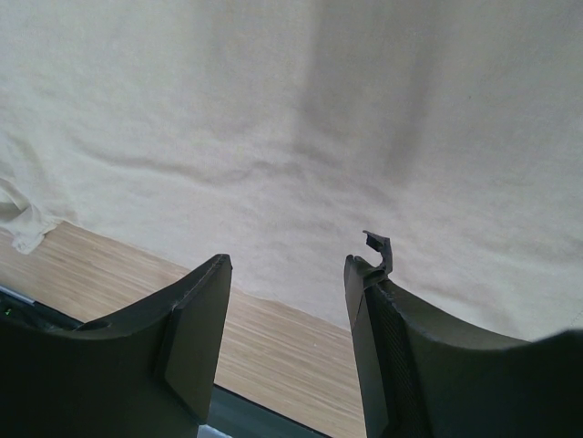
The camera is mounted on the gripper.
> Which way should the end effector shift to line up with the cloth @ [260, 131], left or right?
left
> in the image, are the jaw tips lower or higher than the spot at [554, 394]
higher
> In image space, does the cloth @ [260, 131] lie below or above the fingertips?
above
